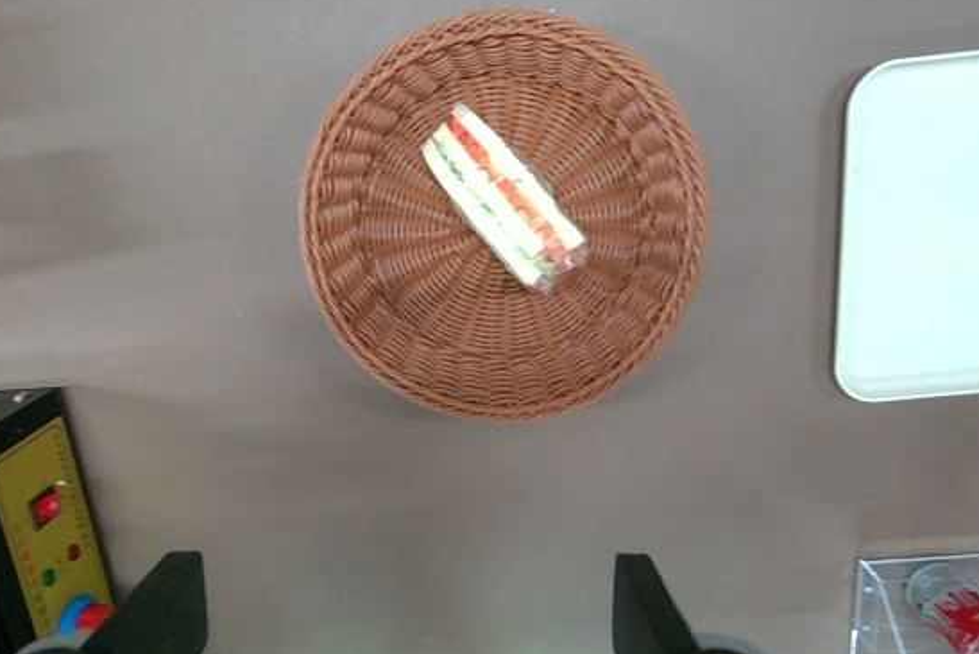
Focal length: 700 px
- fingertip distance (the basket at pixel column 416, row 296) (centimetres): 40.6
